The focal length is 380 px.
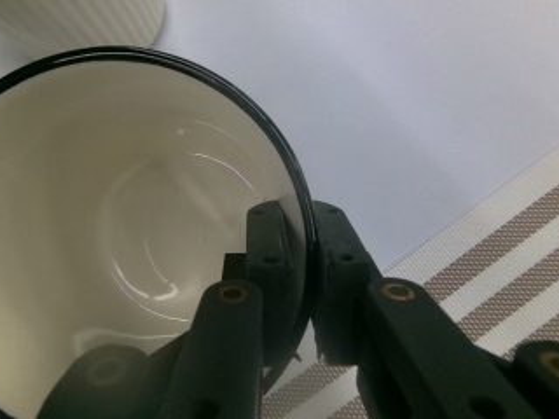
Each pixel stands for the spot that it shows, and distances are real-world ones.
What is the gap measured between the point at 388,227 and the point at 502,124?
81 millimetres

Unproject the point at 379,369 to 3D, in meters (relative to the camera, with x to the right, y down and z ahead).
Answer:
(0.018, 0.028, 0.068)

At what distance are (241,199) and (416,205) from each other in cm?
9.0

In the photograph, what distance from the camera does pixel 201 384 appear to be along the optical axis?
0.162ft

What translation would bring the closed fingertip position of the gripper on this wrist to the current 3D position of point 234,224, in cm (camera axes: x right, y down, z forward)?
(-2.2, 0.0, 5.6)

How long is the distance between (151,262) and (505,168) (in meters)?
0.18

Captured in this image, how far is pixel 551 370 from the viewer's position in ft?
0.18

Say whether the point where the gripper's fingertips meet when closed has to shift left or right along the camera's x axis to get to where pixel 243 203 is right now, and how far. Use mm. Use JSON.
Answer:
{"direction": "left", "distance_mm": 18}

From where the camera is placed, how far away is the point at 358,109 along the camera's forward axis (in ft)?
0.68

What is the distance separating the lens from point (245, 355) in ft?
0.18

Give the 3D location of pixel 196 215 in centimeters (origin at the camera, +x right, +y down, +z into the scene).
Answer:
(-3.7, 0.3, 16.7)

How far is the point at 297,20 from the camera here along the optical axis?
218 mm

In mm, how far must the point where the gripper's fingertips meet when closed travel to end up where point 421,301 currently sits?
51

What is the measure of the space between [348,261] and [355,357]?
20mm

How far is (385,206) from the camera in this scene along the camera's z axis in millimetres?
196

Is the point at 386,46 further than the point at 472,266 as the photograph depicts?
Yes

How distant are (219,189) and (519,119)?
0.16 meters

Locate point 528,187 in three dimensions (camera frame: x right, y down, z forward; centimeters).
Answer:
(12.4, -1.1, 19.5)

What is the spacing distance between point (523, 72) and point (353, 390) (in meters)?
0.18

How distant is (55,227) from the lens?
0.365 feet

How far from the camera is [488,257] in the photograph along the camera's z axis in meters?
0.19

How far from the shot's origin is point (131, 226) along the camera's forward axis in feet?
0.52

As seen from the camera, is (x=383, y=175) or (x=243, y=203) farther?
(x=383, y=175)

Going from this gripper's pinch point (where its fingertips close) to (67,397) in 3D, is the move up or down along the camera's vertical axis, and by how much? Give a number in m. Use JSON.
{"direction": "down", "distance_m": 0.019}

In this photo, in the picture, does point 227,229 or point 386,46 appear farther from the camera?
point 386,46
